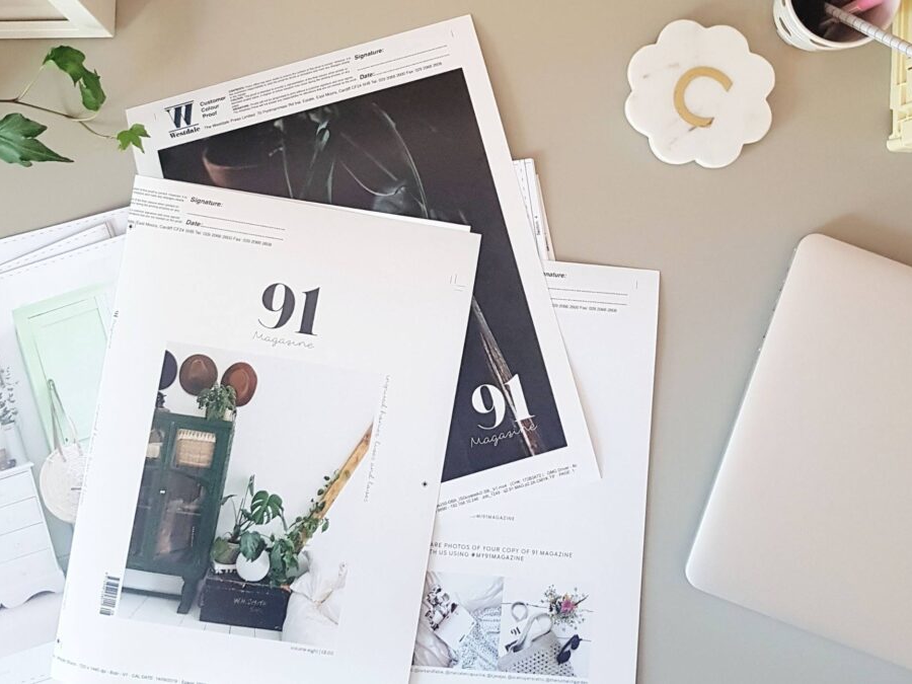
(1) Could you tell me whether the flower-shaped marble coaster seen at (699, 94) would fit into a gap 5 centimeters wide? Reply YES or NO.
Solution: NO
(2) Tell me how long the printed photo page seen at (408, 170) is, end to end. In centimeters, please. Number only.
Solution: 32.8
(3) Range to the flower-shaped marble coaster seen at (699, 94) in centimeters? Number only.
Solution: 65.4
